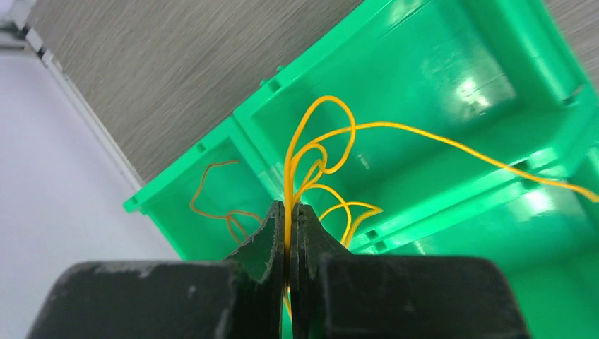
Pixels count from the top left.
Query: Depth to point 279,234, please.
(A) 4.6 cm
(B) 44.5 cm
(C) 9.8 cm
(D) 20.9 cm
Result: C
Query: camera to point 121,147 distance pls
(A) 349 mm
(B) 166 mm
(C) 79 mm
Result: A
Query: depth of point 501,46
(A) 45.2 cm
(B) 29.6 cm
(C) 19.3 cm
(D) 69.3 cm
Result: C
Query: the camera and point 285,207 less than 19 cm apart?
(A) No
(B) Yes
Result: B
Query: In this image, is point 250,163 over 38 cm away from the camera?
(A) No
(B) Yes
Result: A
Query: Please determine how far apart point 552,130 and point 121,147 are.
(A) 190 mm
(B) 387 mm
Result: B
